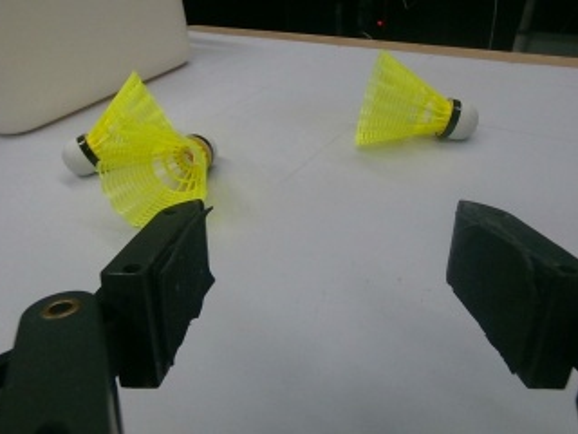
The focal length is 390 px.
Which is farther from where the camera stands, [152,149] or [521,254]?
[152,149]

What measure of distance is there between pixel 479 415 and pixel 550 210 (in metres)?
0.130

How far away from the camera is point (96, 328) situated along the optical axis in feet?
0.204

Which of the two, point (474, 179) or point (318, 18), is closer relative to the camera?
point (474, 179)

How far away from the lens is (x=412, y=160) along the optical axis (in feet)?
0.862

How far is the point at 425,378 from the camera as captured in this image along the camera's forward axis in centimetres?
14.4

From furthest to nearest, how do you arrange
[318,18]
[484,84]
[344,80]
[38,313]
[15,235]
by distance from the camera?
[318,18]
[344,80]
[484,84]
[15,235]
[38,313]

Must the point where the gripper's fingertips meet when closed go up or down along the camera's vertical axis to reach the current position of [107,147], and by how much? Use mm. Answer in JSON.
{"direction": "up", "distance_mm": 46}

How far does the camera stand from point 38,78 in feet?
1.123

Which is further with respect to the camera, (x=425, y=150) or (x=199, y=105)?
(x=199, y=105)

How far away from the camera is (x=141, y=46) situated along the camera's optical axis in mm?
413

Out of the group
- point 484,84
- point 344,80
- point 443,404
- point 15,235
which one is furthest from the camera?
point 344,80

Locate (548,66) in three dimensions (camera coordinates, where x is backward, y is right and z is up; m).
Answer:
(-0.373, 0.252, 0.147)

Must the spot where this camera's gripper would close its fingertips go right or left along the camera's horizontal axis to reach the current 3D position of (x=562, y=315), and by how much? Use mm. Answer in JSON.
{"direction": "right", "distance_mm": 38}

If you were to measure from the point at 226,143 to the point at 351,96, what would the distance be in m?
0.128

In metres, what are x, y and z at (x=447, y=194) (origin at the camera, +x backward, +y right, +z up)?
(-0.229, 0.093, 0.013)

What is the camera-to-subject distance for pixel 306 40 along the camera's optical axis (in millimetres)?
529

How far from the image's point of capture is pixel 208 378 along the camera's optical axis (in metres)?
0.153

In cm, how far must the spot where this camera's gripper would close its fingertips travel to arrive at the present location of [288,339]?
6.9

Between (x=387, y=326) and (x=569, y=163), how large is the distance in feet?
0.573

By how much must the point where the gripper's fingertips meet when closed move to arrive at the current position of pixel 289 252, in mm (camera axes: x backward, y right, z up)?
(-93, -11, -12)

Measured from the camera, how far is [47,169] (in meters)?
0.303

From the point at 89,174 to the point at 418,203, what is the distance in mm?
231

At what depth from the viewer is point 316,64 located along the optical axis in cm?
44.0

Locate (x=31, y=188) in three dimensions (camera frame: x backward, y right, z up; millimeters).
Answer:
(-282, -184, 20)

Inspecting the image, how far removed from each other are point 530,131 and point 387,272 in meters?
0.179

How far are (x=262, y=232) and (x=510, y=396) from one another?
0.446 feet
